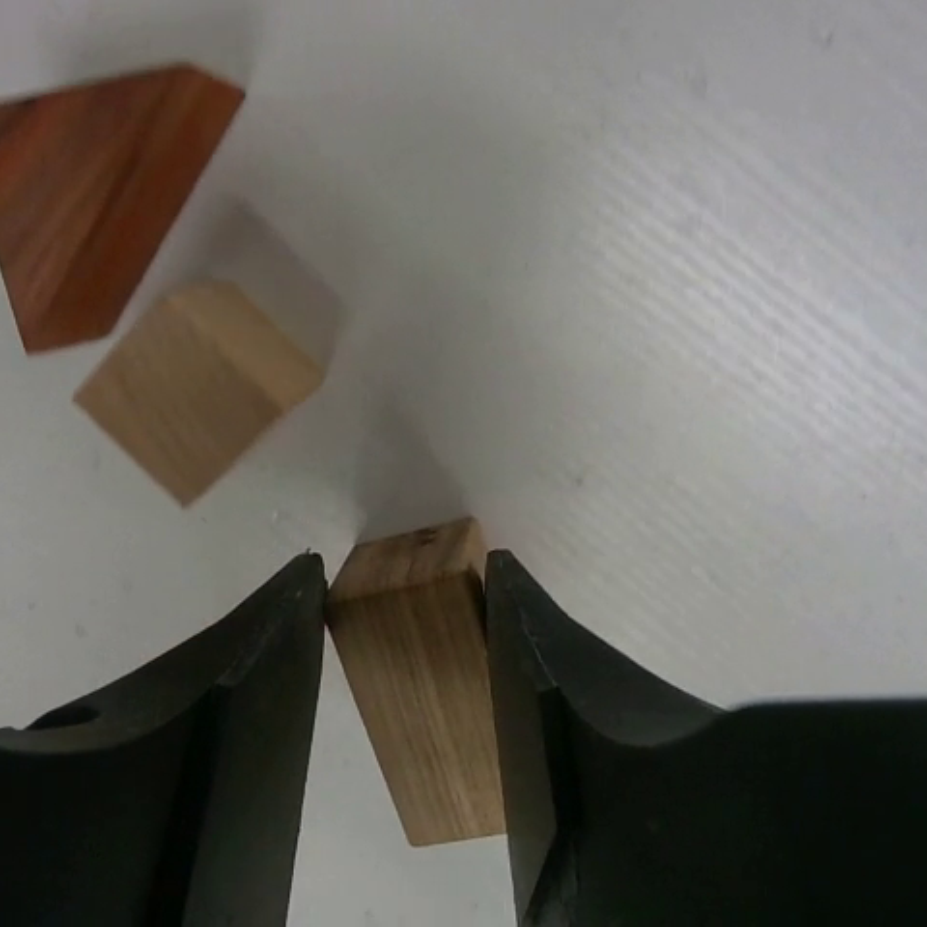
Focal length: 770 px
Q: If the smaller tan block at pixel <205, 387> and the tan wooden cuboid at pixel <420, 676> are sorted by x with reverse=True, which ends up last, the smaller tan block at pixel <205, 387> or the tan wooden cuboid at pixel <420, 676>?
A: the smaller tan block
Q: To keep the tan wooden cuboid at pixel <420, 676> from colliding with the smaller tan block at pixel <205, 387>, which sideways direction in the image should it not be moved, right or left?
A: left
